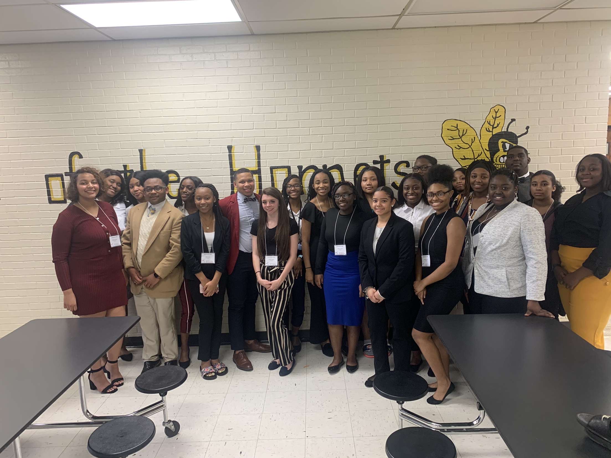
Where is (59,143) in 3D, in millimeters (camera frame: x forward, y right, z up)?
(3600, -2498, 867)

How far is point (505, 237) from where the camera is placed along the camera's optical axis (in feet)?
7.27

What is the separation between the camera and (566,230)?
263 centimetres

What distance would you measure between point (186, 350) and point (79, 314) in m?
0.96

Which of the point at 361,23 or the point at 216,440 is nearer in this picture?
the point at 216,440

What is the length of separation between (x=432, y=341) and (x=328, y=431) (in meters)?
0.97

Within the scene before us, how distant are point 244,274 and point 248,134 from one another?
4.63 ft

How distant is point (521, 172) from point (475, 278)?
1.46m

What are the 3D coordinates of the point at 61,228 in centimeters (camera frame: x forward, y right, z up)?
(269, -185, 1)

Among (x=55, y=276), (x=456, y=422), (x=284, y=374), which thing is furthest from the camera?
(x=55, y=276)

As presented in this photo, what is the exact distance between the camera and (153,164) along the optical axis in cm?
362

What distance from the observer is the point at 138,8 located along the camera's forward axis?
2.87m

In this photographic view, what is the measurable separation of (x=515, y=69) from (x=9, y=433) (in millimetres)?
4443

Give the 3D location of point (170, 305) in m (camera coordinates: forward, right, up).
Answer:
(3.17, -1.21, -0.68)

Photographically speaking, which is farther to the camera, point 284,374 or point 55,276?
point 55,276

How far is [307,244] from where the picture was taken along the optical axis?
318 cm

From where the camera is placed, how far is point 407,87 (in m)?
3.51

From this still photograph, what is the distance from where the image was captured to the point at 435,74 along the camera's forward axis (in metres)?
3.48

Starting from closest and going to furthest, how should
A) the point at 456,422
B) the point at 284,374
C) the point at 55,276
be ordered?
the point at 456,422
the point at 284,374
the point at 55,276

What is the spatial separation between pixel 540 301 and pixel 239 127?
3.02 meters

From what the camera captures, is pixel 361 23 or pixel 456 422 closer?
pixel 456 422

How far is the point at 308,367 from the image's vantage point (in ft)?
10.5

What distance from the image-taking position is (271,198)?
290cm
